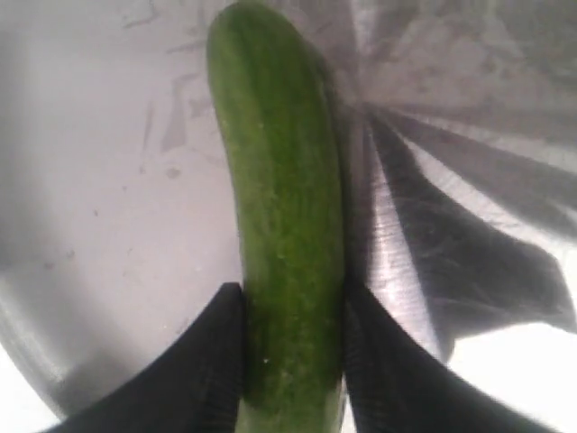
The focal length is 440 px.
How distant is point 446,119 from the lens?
0.348 feet

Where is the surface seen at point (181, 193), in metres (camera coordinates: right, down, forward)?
(-0.031, -0.001, 0.129)

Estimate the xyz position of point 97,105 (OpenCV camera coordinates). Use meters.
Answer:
(-0.056, -0.027, 0.132)

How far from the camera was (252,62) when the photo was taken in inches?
3.85

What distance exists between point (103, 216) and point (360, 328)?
87 millimetres

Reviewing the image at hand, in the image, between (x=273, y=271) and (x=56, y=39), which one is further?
(x=56, y=39)

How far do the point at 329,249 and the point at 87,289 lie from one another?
87mm

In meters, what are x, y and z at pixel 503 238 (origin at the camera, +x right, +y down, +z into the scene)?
(0.051, 0.010, 0.106)

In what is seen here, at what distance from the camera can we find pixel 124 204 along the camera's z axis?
0.14 metres

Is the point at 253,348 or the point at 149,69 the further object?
the point at 149,69

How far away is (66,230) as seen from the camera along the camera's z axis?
14.2cm

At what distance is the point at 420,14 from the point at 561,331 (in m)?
0.08

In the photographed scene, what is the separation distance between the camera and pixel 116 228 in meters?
0.14

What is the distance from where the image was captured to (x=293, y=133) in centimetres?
9.7

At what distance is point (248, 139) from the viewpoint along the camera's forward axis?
3.89 inches

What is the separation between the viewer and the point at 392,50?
0.353ft

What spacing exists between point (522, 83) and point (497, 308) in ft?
0.17

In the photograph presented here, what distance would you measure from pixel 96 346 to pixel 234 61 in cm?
10.3

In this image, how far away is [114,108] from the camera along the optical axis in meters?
0.13

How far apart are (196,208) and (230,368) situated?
5.1 cm

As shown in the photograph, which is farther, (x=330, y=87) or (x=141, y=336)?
(x=141, y=336)
